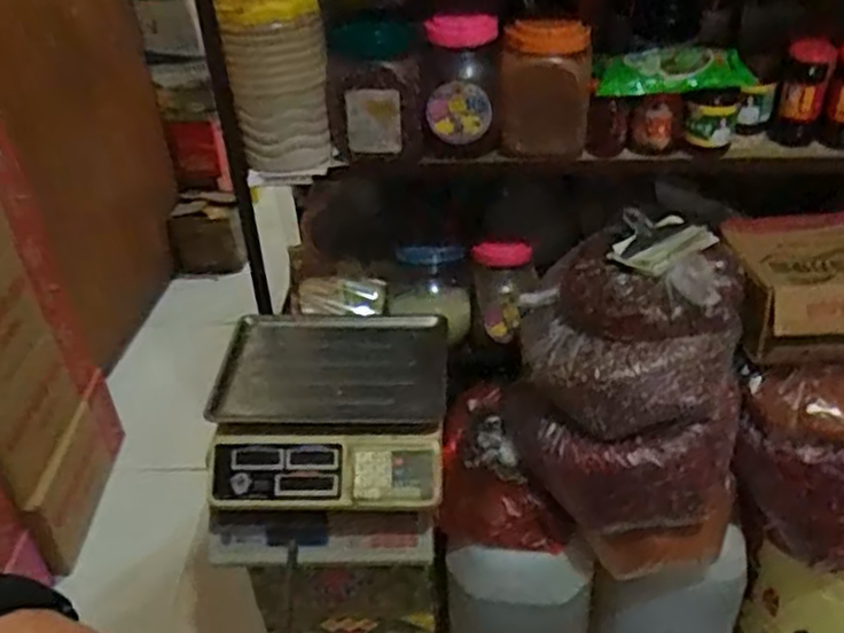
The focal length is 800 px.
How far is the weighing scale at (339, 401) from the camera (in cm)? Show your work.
Edges: (204, 410), (446, 410)
Physical size ≈ 36.2 cm
Size in the image = 446 - 204 = 242 px
Depth = focal length · physical size / size in the image = 800 · 36.2 / 242 = 119.7 cm
